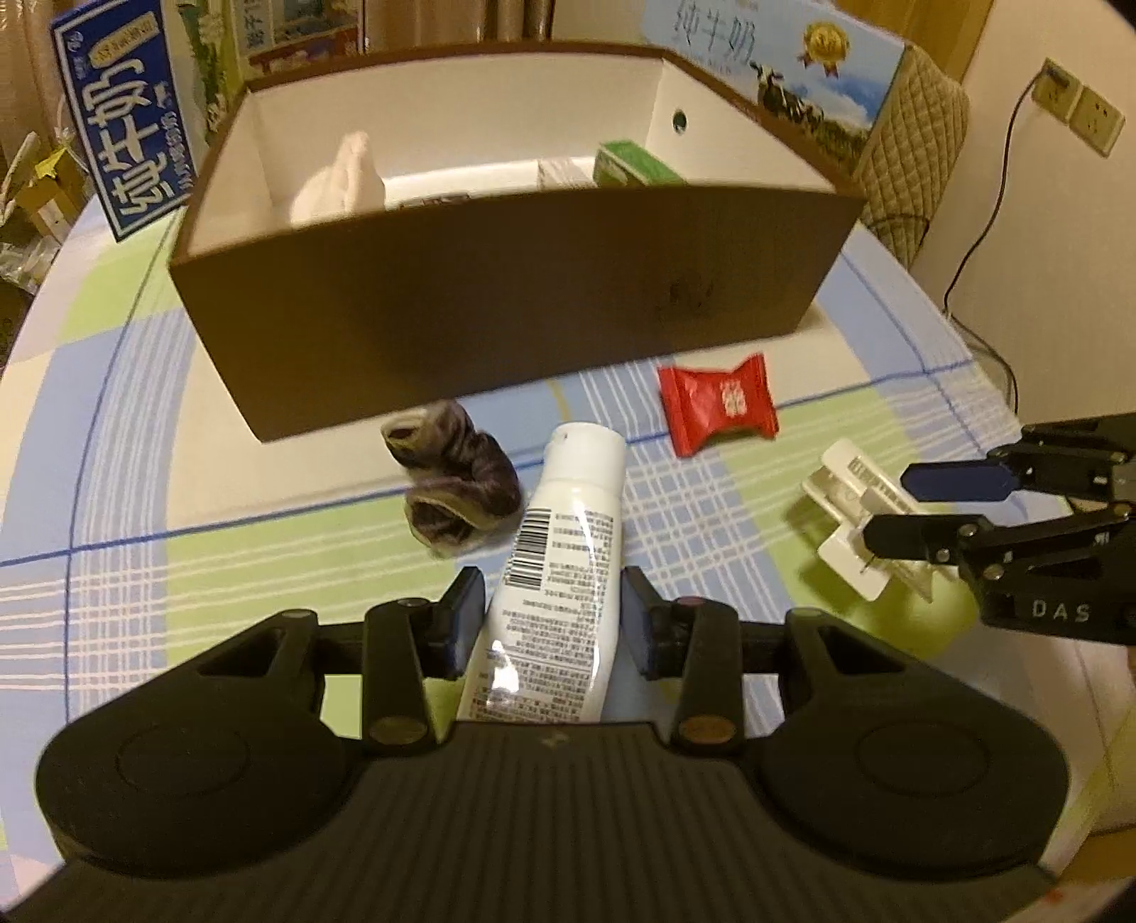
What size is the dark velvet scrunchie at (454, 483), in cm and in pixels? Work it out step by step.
True span ≈ 6.7 cm
Edge pixels: (430, 405), (479, 547)
Span in the image = √((479 - 430)² + (547 - 405)²) = 150 px
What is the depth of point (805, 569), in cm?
24.0
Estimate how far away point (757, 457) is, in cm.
27.4
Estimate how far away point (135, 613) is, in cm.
18.6
